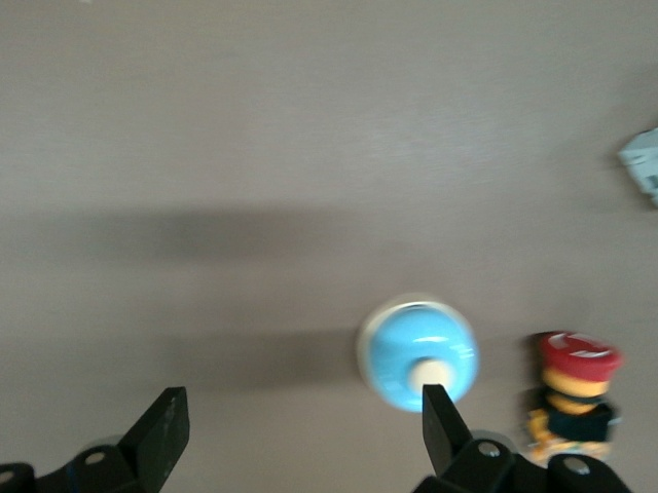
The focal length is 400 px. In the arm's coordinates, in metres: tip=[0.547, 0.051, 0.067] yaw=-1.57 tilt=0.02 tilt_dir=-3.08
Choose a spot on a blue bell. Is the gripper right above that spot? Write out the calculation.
Blue bell: pixel (419, 355)
Where the gripper would land: (311, 332)
Offset right in the image ≈ 0.057 m
Offset up in the image ≈ -0.001 m
Image right, in the arm's axes = (cos(yaw), sin(yaw)) = (cos(-1.57), sin(-1.57)) = (0.001, -1.000)
Image up, in the arm's axes = (-sin(yaw), cos(yaw)) = (1.000, 0.001)
Move = offset right × image right + offset up × image up = 0.057 × (0.001, -1.000) + (-0.001) × (1.000, 0.001) = (-0.001, -0.057) m
New position = tip + move = (0.547, 0.051) + (-0.001, -0.057) = (0.546, -0.006) m
Distance to move = √((-0.001)² + (-0.057)²) = 0.057 m
Lined up (within 0.02 m)? 0.057 ≥ 0.02, so no
